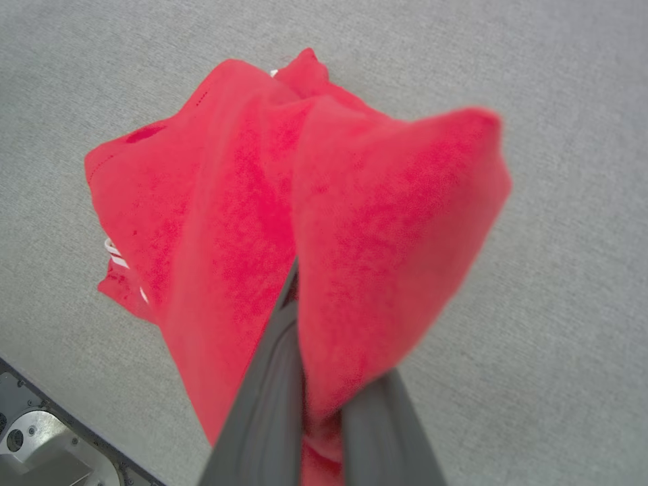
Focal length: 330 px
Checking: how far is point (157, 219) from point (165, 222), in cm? 0.5
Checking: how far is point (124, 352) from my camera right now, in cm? 21.1
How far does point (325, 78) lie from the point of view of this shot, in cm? 22.0
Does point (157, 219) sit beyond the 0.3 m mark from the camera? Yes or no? no
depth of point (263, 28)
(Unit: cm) 24.0
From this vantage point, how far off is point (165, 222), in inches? 6.5
